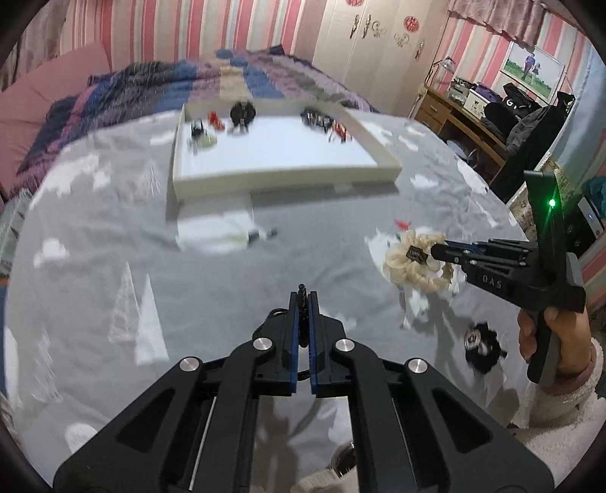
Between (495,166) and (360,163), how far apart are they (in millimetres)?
2084

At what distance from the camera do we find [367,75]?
206.5cm

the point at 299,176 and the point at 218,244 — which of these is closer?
the point at 218,244

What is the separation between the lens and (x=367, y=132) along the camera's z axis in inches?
15.58

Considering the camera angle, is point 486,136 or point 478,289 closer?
point 478,289

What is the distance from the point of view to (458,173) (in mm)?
470

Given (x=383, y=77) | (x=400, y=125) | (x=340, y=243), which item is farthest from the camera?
(x=383, y=77)

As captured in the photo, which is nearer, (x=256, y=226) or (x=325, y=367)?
(x=325, y=367)

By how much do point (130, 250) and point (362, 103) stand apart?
139.3cm

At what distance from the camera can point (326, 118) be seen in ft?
1.45

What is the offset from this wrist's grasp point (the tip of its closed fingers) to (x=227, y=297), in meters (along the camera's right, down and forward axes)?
(-0.067, 0.014, 0.068)

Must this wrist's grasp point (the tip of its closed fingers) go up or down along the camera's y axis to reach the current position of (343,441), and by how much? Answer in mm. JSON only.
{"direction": "down", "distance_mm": 129}

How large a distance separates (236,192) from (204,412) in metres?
0.25

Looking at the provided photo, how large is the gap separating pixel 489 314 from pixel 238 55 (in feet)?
8.38

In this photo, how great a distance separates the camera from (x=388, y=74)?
2.09m

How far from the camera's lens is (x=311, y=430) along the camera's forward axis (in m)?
0.14

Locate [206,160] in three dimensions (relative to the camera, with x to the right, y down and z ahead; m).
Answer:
(-0.137, -0.116, 0.302)

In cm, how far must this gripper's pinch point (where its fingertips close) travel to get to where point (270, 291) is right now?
8.6

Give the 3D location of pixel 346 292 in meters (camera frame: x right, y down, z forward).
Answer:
(0.044, 0.050, 0.225)

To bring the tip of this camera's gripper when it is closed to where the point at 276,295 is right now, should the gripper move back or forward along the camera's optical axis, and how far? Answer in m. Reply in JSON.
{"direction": "forward", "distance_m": 0.079}

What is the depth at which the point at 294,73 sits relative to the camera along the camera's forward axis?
138.8cm

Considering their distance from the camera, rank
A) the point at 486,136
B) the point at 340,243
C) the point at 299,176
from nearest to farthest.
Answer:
the point at 340,243 → the point at 299,176 → the point at 486,136

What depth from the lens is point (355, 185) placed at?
0.33 metres

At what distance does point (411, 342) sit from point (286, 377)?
19.3 cm

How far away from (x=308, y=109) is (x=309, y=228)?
31.6 cm

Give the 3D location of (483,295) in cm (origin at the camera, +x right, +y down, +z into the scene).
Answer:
(26.6, 7.8, 26.0)

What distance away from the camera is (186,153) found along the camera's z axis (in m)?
0.31
